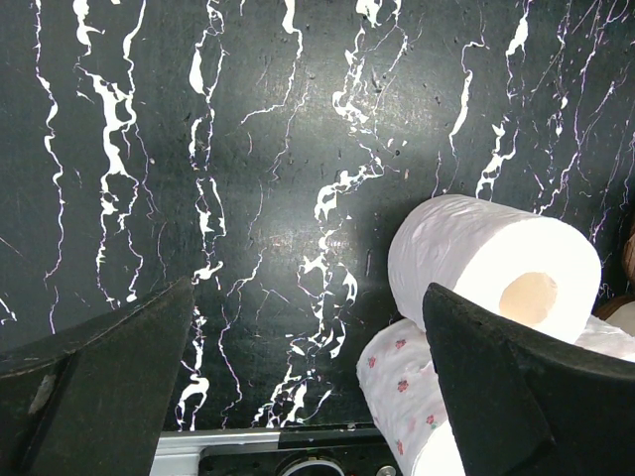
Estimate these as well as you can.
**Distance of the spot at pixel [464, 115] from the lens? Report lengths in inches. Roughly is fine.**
Roughly 12 in.

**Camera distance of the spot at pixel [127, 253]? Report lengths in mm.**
278 mm or so.

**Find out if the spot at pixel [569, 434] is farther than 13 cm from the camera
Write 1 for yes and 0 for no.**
0

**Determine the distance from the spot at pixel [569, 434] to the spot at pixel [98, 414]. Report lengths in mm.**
93 mm

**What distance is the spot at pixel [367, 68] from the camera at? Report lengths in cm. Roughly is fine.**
I'd estimate 28 cm.

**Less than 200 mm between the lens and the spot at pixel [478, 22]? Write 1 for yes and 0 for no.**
0

